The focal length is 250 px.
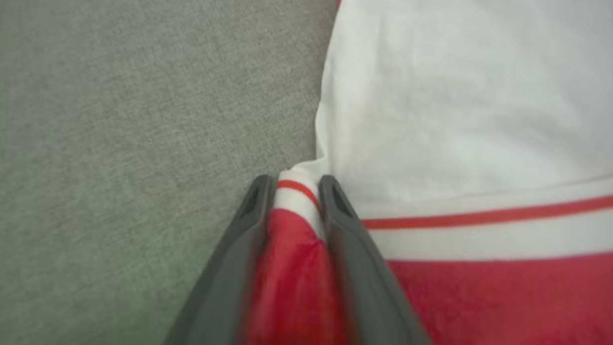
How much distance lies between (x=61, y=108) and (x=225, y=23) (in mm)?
76

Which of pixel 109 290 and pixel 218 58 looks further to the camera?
pixel 218 58

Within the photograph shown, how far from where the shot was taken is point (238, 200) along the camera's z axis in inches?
3.48

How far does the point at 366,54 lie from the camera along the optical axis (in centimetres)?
11.2

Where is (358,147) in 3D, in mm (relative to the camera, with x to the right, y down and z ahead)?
(22, -10, 102)

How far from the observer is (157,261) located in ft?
0.269

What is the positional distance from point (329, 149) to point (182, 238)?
63 mm

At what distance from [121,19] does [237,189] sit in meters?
0.098

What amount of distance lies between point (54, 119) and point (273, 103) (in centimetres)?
8.7

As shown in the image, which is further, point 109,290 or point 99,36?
point 99,36

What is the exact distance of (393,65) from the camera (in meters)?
0.111

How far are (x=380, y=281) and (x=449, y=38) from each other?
0.380ft

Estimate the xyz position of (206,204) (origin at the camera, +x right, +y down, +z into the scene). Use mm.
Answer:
(-36, 12, 87)

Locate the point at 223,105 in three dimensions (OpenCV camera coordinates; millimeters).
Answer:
(-33, -27, 96)

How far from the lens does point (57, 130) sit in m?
0.090

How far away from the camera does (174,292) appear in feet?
0.263

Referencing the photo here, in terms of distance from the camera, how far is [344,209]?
86mm

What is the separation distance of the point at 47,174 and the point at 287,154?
0.295ft

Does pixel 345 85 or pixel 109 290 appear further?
pixel 345 85

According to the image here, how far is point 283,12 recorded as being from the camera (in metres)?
0.110

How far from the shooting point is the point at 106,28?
0.103 meters
